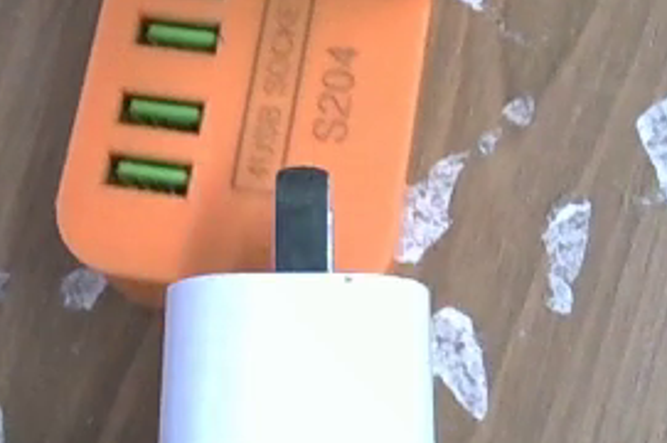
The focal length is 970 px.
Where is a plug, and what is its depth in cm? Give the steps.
Location: (249, 57)
Endpoints: (79, 96), (409, 152)
Apparent span = sqrt((409 - 79)**2 + (152 - 96)**2) = 335 px
Actual span ~ 4.9 cm
Distance from the camera = focal length * actual span / apparent span = 970 * 4.9 / 335 = 14.2 cm
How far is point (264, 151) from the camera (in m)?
0.14
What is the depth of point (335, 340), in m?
0.09
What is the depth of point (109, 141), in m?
0.14
